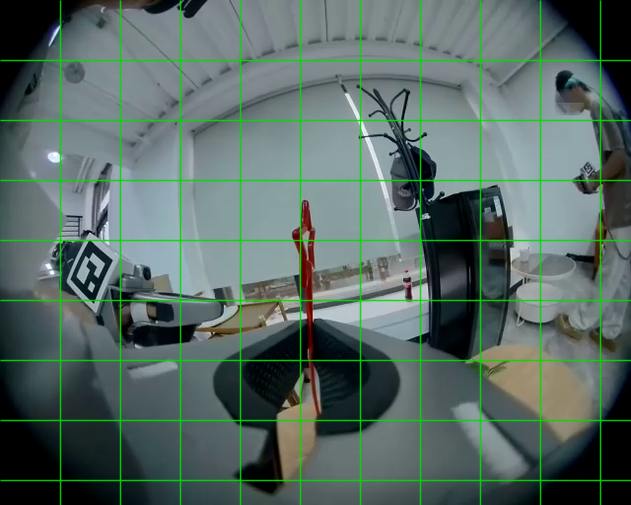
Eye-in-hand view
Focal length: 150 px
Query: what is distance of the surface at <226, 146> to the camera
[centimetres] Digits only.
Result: 122.4
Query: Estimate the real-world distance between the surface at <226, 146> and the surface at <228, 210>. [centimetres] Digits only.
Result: 68.9
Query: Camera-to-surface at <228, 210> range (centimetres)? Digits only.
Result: 123.8
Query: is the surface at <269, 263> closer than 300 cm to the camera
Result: Yep
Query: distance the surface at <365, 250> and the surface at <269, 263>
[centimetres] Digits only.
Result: 77.8
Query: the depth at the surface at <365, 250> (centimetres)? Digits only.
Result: 111.5
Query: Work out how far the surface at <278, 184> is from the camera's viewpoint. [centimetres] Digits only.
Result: 117.4
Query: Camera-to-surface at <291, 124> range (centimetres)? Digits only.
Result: 114.1
